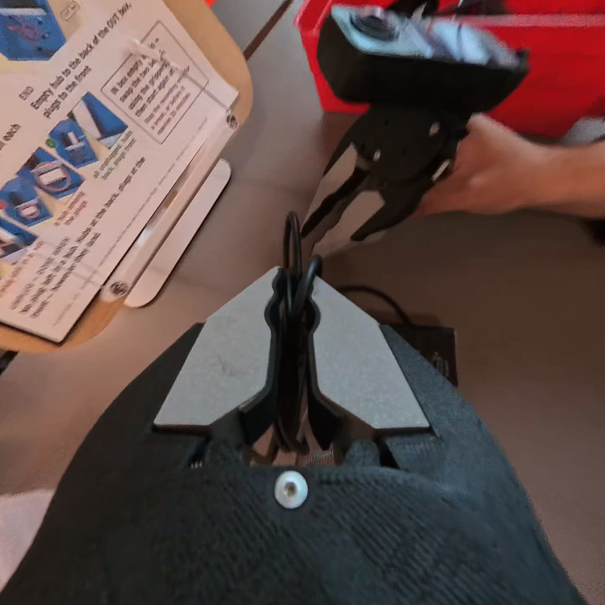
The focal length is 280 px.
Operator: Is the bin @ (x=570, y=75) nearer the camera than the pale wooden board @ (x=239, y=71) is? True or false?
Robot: True
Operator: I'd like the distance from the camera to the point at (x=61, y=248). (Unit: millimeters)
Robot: 210 millimetres
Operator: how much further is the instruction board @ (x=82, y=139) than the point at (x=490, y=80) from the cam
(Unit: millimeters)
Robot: 56 millimetres
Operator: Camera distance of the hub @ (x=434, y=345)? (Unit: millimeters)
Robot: 224 millimetres
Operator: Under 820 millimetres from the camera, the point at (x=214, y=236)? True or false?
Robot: True
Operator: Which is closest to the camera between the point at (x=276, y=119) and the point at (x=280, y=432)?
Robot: The point at (x=280, y=432)
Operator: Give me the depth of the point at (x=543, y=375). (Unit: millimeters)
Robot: 229 millimetres
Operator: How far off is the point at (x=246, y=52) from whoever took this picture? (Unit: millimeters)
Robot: 438 millimetres
